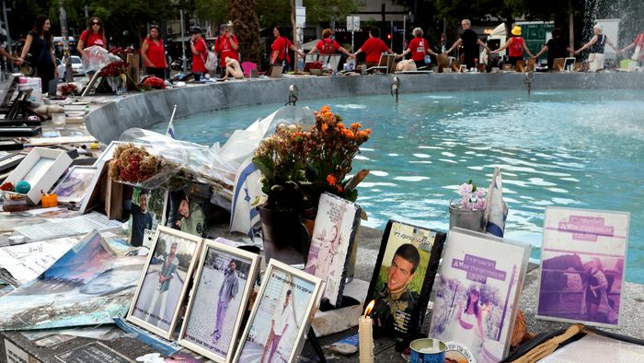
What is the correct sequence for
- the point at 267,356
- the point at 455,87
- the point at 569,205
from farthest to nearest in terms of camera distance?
the point at 455,87 > the point at 569,205 > the point at 267,356

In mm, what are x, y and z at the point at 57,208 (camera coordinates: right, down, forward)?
(-1932, 198, 5594)

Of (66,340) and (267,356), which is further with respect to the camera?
(66,340)

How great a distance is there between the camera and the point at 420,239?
9.62 feet

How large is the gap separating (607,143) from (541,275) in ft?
30.5

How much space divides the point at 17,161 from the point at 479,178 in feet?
17.4

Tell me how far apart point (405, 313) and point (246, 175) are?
1745 millimetres

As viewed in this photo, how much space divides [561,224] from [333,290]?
38.1 inches

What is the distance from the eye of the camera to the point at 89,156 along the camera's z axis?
23.8 ft

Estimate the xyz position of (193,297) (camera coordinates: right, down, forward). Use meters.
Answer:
(-0.51, 0.46, 3.05)

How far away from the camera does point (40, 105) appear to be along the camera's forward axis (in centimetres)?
1089

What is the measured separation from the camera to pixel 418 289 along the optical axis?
2.92m

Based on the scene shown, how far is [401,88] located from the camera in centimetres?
2155

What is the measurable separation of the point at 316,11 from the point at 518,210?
33.2 meters

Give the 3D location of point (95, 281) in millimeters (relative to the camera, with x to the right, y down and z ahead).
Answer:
(-1105, 487, 3732)

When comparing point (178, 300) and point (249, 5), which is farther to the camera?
point (249, 5)

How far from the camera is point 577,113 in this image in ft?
52.2

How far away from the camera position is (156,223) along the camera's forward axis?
4293mm

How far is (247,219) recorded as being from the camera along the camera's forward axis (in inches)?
179

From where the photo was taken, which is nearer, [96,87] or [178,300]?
[178,300]

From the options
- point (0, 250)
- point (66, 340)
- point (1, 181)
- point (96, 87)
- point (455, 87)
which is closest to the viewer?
point (66, 340)

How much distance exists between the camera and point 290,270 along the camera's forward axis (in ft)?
9.02

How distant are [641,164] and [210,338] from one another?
8.38 meters
